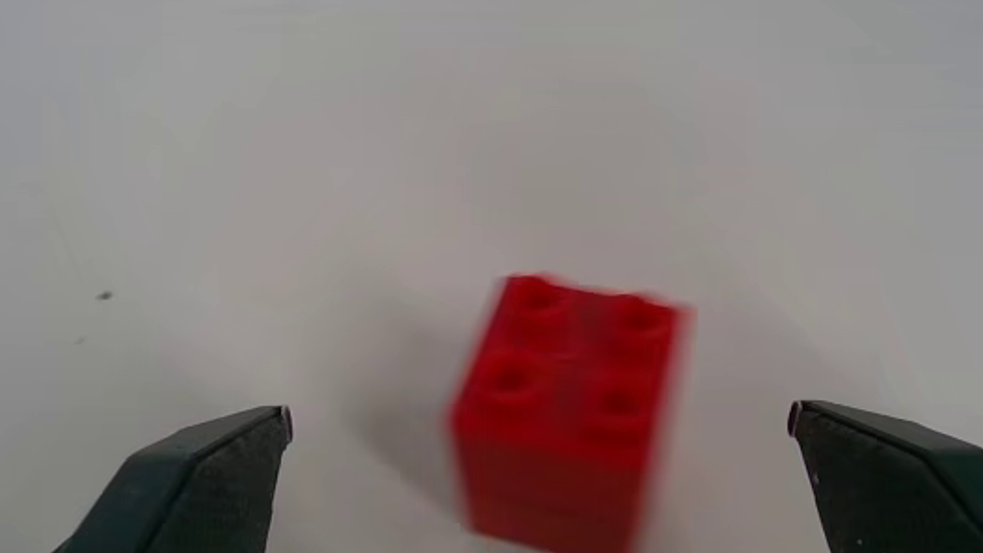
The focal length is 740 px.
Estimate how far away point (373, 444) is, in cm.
14.4
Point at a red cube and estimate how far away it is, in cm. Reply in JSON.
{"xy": [568, 419], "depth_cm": 11.1}
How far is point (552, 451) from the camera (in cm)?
10.8
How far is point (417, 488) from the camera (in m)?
0.139
